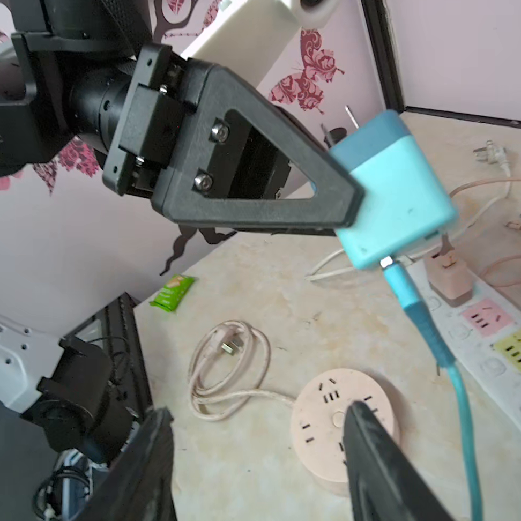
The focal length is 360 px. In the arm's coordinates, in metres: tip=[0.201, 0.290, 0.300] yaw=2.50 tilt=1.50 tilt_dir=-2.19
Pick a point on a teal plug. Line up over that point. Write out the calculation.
Teal plug: pixel (393, 191)
Spot straight below the gripper: below the image
Offset right in the image ≈ 0.056 m
Offset up in the image ≈ 0.059 m
Image right, in the arm's axes = (cos(yaw), sin(yaw)) = (cos(2.50), sin(2.50)) = (-0.801, 0.598)
Image up, in the arm's axes = (-sin(yaw), cos(yaw)) = (-0.598, -0.801)
Move = offset right · image right + offset up · image up = 0.056 · (-0.801, 0.598) + 0.059 · (-0.598, -0.801) = (-0.080, -0.014) m
Goal = tip + move = (0.201, 0.290) + (-0.080, -0.014) = (0.121, 0.276) m
Length of the move = √((-0.080)² + (-0.014)²) = 0.081 m
Lined up already (within 0.02 m)? 0.081 ≥ 0.02, so no
